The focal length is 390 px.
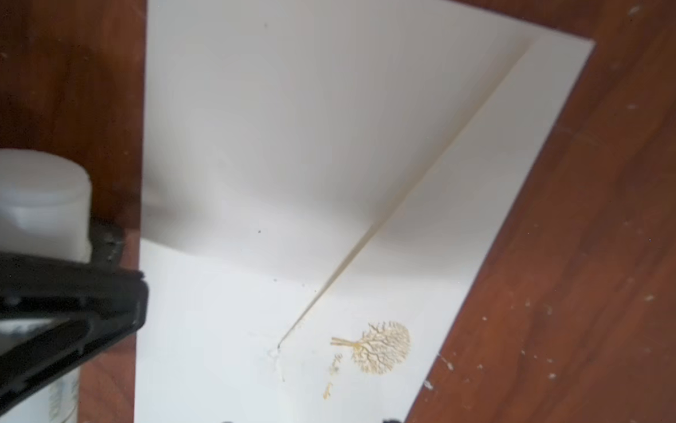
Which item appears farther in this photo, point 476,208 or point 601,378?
point 601,378

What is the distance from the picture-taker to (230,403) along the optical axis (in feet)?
0.50

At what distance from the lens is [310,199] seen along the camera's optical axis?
0.387ft

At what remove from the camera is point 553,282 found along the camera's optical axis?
0.14 m

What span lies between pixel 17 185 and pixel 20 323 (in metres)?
0.03

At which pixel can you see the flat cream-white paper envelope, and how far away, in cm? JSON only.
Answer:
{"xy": [318, 127], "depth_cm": 11.0}

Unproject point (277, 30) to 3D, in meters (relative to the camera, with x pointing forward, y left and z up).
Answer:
(0.099, 0.016, 0.043)

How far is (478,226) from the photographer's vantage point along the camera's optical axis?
0.407ft

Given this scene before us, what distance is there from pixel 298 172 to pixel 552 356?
115 millimetres

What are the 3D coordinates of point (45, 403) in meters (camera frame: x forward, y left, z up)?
(0.102, 0.084, -0.051)

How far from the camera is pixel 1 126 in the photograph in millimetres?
107

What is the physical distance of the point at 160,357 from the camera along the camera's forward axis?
0.14 meters

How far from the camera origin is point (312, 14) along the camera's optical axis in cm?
9.8

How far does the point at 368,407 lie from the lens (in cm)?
15.5

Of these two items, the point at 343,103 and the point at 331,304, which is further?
the point at 331,304

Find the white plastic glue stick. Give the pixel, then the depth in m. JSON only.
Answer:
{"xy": [29, 210], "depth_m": 0.079}

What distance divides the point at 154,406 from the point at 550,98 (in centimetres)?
17.6

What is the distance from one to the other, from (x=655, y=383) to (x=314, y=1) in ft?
0.58

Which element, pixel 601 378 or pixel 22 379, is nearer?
pixel 22 379
